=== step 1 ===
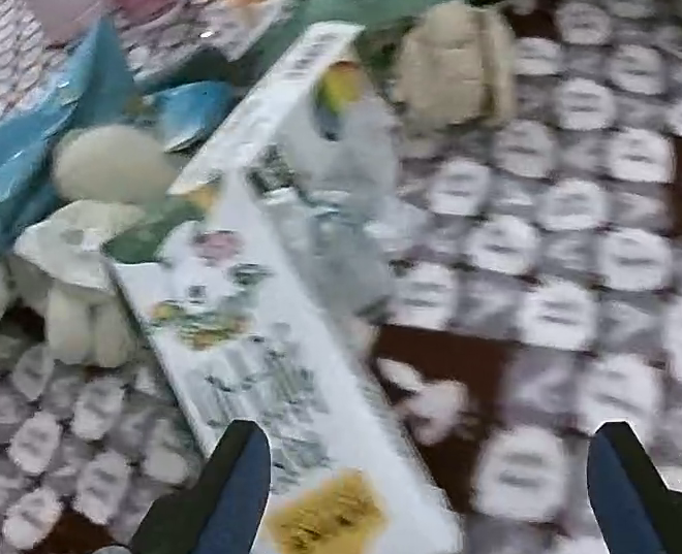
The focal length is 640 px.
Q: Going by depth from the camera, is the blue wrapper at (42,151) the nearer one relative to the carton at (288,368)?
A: No
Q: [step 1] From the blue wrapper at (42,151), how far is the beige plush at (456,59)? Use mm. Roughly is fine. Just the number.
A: 189
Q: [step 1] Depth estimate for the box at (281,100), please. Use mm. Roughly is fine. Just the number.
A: 241
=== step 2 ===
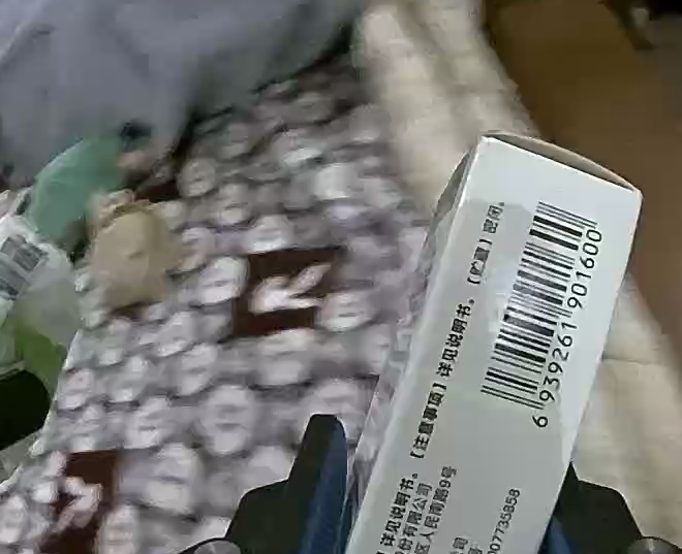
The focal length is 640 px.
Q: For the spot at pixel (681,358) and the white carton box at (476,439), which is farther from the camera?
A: spot at pixel (681,358)
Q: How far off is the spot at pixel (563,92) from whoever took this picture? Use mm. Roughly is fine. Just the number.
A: 290
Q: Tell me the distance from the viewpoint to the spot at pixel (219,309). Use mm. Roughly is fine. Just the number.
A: 309
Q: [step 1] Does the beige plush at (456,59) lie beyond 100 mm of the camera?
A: Yes
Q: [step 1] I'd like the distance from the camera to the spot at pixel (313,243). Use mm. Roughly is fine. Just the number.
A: 211
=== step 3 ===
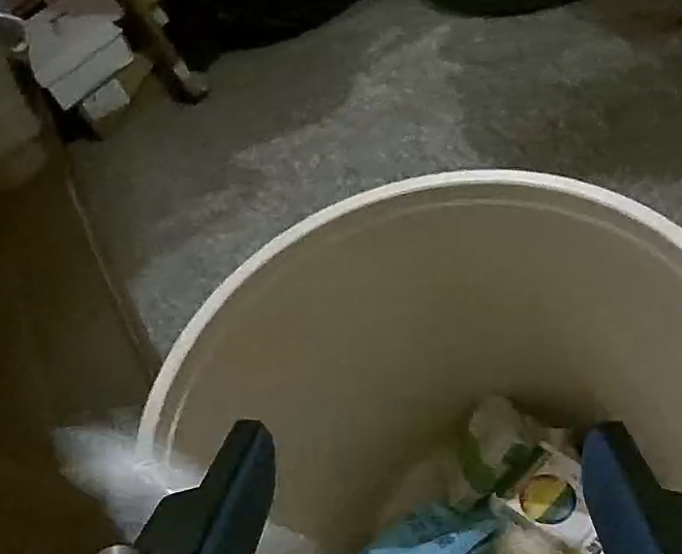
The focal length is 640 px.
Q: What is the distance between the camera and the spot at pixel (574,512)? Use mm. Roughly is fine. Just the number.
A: 334
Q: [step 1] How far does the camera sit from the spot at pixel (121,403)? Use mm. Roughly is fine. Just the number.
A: 242
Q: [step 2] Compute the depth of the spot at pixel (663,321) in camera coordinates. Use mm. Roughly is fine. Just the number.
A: 199
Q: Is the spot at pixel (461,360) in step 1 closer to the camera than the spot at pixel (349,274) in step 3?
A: Yes
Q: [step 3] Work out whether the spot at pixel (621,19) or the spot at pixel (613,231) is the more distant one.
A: spot at pixel (621,19)
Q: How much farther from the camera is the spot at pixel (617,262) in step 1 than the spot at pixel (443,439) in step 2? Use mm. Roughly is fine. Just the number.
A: 116
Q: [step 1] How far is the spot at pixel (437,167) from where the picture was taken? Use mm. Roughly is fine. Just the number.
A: 263
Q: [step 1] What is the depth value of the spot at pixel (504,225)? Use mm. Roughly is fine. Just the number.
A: 230
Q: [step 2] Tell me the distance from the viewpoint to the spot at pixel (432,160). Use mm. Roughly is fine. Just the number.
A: 238
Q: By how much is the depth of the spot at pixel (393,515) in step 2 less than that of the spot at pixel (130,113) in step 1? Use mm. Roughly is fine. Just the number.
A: 222
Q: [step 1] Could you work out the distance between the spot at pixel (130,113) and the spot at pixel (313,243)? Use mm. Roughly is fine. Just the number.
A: 155
